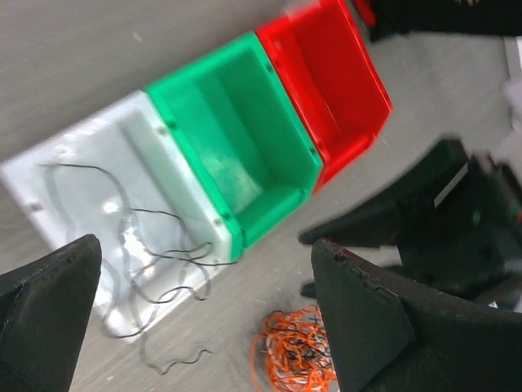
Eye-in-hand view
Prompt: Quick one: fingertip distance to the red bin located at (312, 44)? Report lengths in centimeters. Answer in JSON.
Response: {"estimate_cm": 35.8}

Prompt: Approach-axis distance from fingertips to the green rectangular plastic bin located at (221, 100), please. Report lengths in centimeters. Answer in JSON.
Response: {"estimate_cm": 25.2}

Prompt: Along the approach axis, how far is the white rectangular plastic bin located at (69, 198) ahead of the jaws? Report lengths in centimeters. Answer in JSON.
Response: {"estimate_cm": 12.8}

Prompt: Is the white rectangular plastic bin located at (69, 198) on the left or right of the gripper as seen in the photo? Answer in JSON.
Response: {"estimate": "left"}

